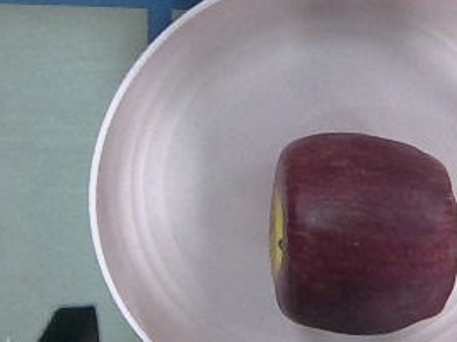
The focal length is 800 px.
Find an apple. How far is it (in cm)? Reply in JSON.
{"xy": [362, 211], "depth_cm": 27.2}
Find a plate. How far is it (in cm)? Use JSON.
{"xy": [374, 50], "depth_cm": 33.0}
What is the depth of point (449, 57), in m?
0.33
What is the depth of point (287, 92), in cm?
33.5
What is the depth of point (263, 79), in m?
0.33
